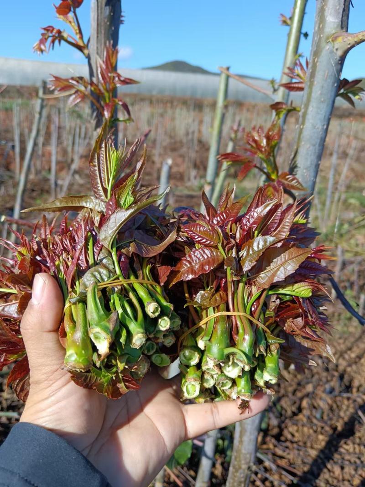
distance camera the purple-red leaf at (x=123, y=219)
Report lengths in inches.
about 12.5 inches
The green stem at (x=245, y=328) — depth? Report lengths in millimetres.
about 330 millimetres
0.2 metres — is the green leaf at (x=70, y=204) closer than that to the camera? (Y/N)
N
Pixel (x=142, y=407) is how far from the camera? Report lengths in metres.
about 0.410 metres
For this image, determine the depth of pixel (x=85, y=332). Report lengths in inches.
about 11.9 inches
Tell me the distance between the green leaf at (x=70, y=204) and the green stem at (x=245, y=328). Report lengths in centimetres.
about 13.1 centimetres
